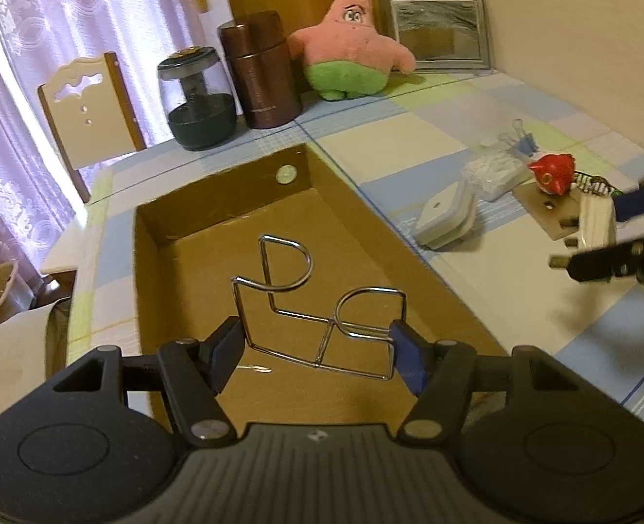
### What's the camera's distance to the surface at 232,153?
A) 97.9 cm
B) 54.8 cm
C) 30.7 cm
B) 54.8 cm

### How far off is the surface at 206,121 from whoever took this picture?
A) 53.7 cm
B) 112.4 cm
A) 53.7 cm

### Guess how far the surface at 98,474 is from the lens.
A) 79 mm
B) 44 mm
B) 44 mm

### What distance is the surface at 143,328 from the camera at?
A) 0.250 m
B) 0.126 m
A) 0.250 m

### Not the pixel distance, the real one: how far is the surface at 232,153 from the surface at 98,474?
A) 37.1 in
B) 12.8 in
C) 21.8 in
C) 21.8 in

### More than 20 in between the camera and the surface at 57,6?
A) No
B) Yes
B) Yes

